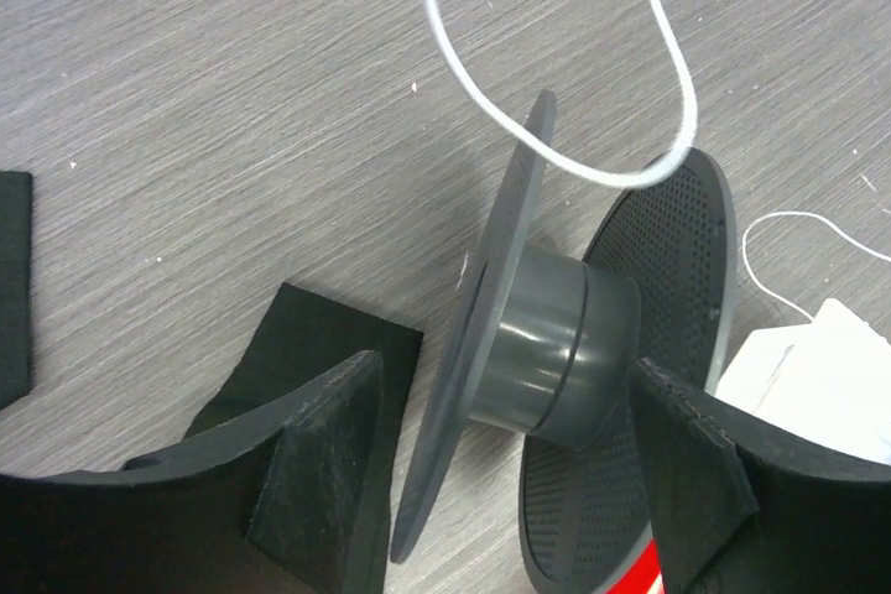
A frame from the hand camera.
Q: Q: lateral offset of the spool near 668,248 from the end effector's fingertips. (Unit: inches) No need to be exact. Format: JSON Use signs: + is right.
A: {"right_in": 2}
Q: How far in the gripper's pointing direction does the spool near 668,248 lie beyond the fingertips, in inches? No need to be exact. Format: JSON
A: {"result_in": 2}
